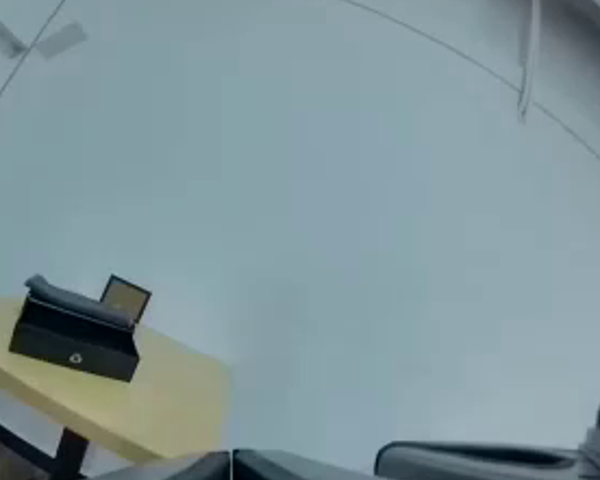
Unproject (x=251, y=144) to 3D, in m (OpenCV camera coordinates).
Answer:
(-0.150, -0.312, 1.049)

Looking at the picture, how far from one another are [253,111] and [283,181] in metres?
0.257

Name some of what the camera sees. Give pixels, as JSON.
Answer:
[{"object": "box", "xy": [75, 331]}]

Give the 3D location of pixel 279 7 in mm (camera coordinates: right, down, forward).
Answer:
(-42, -868, 1121)

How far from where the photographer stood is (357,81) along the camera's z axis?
1133mm

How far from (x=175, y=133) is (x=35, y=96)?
0.593 m

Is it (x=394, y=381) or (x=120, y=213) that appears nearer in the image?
(x=120, y=213)

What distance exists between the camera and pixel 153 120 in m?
1.005

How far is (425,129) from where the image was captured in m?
1.157

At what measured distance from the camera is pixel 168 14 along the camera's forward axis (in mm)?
1054

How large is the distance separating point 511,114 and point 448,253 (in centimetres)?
64.9

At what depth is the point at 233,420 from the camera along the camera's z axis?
3.123ft

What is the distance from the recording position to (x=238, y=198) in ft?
3.363

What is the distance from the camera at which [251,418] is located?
0.962 m

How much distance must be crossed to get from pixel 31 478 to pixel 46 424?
0.219 meters

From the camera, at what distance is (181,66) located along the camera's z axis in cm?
104.0

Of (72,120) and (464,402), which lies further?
(464,402)
